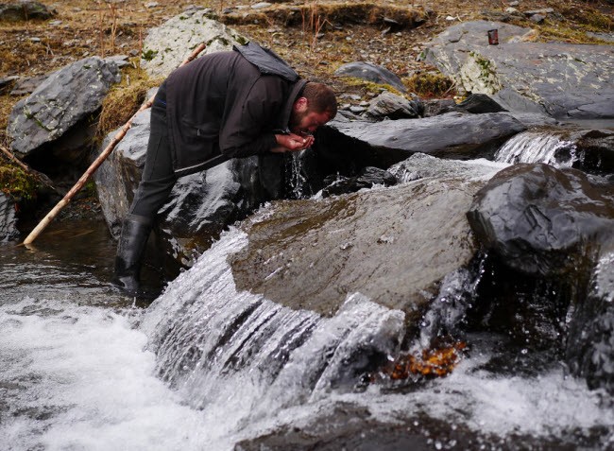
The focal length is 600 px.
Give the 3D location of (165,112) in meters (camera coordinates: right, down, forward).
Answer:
(-1.39, -1.10, 5.85)

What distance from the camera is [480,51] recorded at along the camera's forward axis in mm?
11688

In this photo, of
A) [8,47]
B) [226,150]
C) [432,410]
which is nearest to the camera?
[432,410]

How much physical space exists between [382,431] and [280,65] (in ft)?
11.2

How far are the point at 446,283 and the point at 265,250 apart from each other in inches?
69.0

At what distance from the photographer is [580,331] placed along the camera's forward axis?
3.53 metres

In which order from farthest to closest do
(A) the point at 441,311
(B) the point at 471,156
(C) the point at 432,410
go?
(B) the point at 471,156
(A) the point at 441,311
(C) the point at 432,410

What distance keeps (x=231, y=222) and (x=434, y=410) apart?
12.0 ft

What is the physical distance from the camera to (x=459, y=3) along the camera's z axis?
15.2 metres

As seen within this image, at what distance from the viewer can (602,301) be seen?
3428 millimetres

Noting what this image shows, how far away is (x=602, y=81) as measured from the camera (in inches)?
415

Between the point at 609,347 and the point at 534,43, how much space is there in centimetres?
1010

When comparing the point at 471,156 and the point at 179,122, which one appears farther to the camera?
the point at 471,156

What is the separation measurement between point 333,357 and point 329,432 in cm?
63

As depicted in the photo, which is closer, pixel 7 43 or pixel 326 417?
pixel 326 417

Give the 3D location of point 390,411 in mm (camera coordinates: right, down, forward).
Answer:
(469, 1043, 3338)

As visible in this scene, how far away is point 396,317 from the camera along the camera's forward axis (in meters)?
3.78

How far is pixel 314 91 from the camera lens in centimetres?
527

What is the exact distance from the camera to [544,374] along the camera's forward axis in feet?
11.7

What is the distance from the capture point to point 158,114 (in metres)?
5.87

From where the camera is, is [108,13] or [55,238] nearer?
[55,238]

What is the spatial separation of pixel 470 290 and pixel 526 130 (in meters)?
4.13

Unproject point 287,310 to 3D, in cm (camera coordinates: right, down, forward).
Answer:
(-14, 61, 429)
